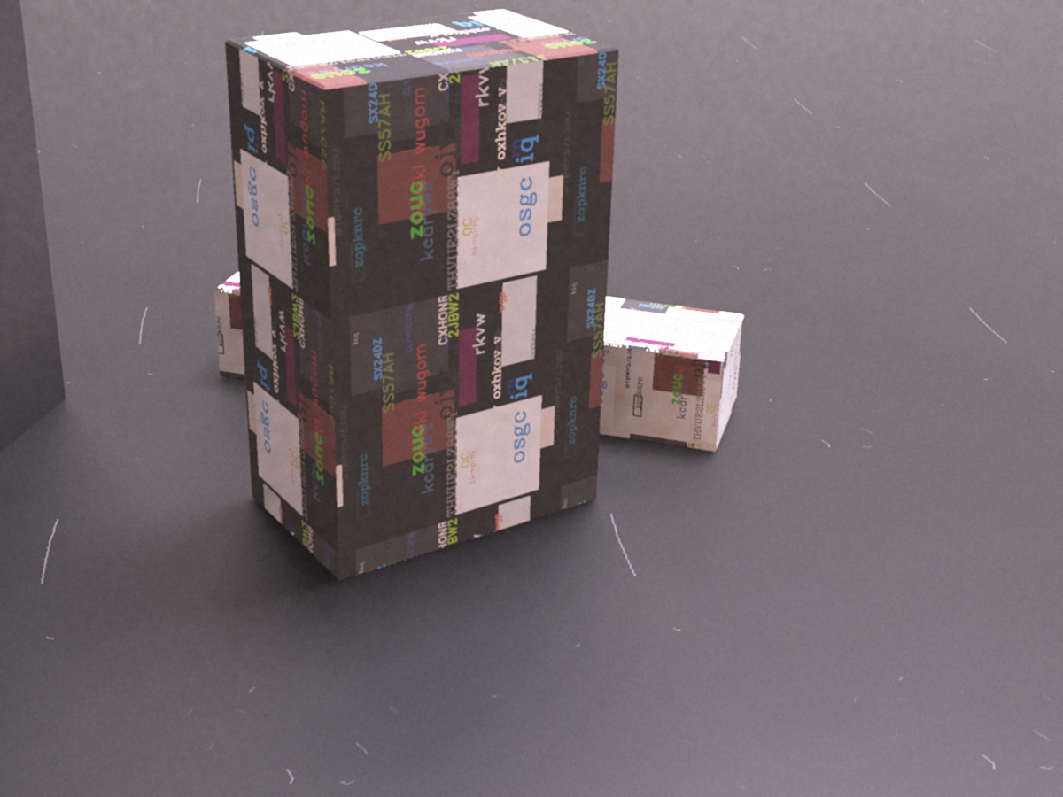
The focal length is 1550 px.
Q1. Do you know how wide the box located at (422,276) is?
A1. 120 mm.

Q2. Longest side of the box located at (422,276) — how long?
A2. 172 mm.

